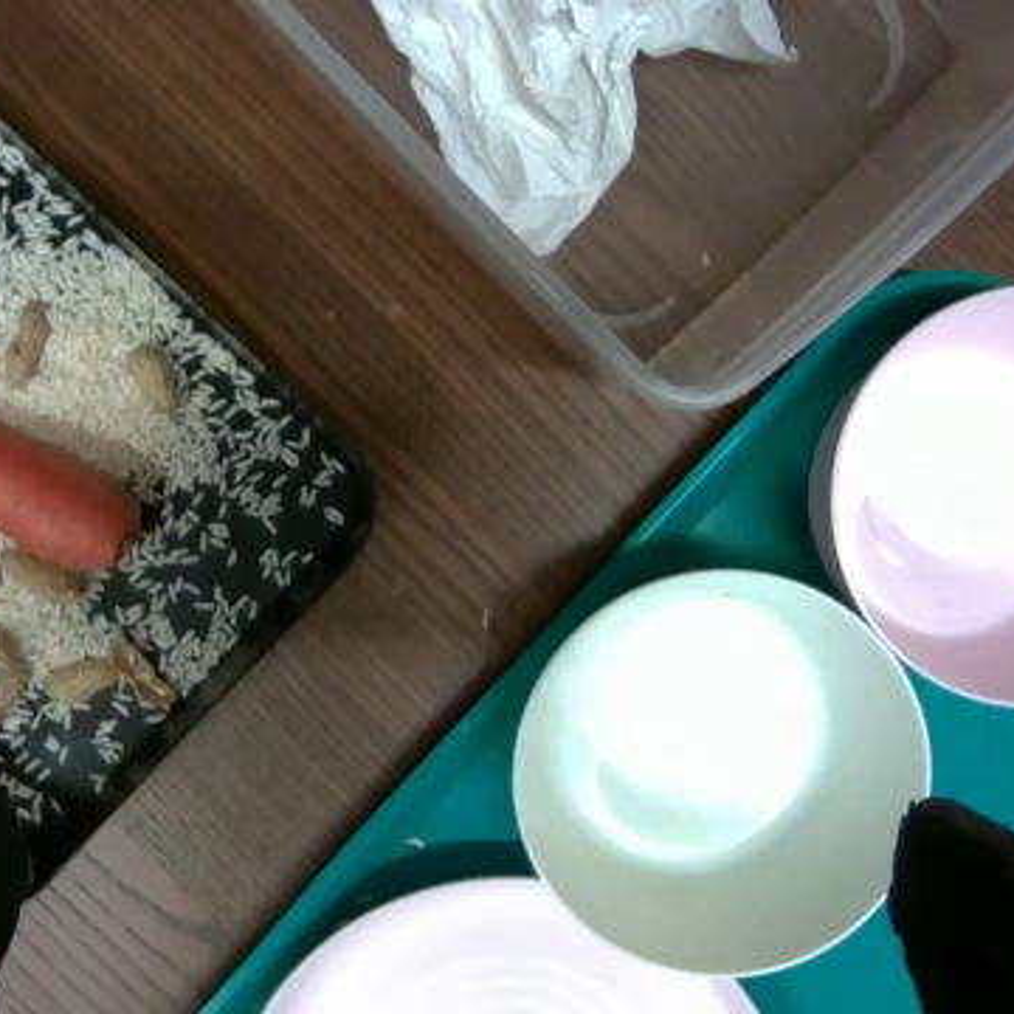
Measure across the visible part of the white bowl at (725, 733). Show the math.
Real size ≈ 11.8 cm
Edges: (639, 956), (799, 584)
Size in pixels = √((799 − 639)² + (956 − 584)²) = 405 px
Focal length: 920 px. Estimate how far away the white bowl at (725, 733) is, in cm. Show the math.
Distance = focal length × real size / size in pixels = 920 × 11.8 / 405 = 26.8 cm
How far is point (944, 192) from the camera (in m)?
0.204
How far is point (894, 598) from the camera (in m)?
0.292
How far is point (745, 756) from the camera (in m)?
0.296
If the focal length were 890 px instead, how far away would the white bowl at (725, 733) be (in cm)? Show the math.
Distance = focal length × real size / size in pixels = 890 × 11.8 / 405 = 25.9 cm
